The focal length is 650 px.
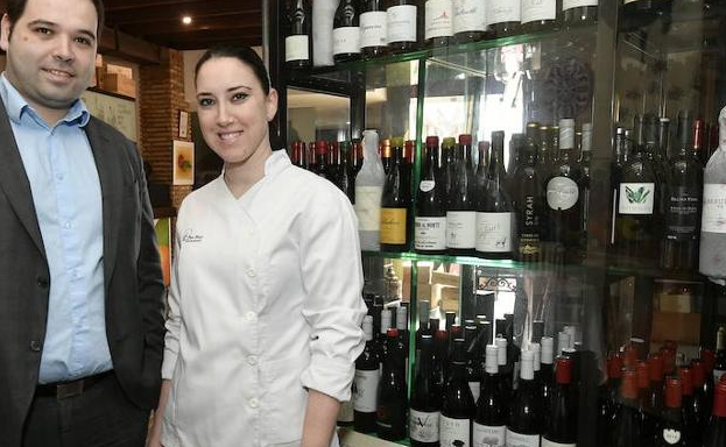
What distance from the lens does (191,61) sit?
31.9 ft

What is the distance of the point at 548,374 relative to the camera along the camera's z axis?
5.95 ft

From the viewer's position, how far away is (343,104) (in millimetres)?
2151

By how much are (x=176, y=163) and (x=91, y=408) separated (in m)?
7.58

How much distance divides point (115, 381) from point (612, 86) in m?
1.26

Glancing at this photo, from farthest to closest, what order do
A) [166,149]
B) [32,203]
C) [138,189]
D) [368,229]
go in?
[166,149] → [368,229] → [138,189] → [32,203]

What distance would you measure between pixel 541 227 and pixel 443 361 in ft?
1.59

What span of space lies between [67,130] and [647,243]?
4.36 ft

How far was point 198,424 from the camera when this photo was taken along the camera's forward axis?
1353mm

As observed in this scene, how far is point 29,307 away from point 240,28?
297 inches

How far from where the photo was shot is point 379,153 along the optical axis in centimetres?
207

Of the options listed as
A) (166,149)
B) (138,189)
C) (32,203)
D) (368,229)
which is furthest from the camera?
(166,149)

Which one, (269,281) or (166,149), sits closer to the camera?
(269,281)

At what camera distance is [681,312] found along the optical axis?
5.83 feet

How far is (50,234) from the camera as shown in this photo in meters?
1.32

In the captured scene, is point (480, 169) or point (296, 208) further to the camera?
point (480, 169)

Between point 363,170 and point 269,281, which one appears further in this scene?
point 363,170

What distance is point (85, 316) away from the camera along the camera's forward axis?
4.42 ft

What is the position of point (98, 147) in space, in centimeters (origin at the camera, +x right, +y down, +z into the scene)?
(-63, -18, 147)

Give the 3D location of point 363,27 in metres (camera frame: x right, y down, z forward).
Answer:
(-0.01, -0.54, 1.80)

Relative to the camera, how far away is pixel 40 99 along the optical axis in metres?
1.32

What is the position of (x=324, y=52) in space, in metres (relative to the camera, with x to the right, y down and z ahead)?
(-0.12, -0.51, 1.95)

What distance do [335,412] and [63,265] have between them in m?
0.65
